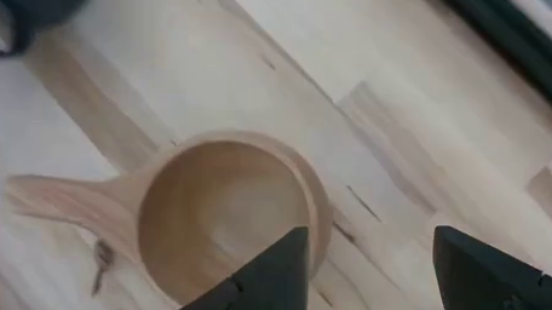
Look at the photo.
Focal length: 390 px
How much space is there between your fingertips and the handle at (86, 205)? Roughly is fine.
The straight-line distance between the gripper tips and the handle at (86, 205) is 15 cm.
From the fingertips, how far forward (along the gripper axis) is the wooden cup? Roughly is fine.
The axial distance from the jaws to the wooden cup is 9 cm.
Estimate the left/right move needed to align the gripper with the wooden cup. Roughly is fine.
To line the gripper up with the wooden cup, it needs to move 9 cm left.
